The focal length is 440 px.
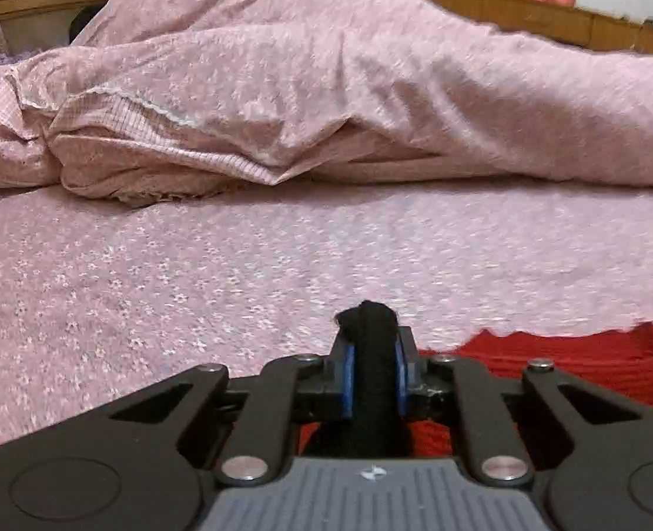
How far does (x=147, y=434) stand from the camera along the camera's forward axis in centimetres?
7.0

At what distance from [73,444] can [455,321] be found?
29.5 cm

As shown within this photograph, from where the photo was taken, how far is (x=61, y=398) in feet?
0.822

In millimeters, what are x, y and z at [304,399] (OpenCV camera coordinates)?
(-5, 31, 97)

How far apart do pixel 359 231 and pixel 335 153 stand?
0.098m

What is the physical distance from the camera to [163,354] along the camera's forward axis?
11.57 inches

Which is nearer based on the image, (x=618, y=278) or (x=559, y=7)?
(x=618, y=278)

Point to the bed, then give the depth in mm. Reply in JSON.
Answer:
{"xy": [317, 266], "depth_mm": 386}

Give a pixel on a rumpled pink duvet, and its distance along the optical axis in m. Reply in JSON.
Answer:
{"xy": [376, 89], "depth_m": 0.451}

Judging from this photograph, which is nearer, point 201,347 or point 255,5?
point 201,347

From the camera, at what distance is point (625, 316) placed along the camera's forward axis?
0.308 m

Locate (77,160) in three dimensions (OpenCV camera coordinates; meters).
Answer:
(-0.307, -0.121, 0.464)

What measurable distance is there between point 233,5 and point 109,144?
0.555 metres

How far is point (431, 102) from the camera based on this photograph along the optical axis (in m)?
0.448

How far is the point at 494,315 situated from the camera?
1.064ft

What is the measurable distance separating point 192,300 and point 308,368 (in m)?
0.264

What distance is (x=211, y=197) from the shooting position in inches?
19.27

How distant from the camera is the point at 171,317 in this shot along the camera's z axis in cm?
32.8

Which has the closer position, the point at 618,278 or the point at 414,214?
the point at 618,278
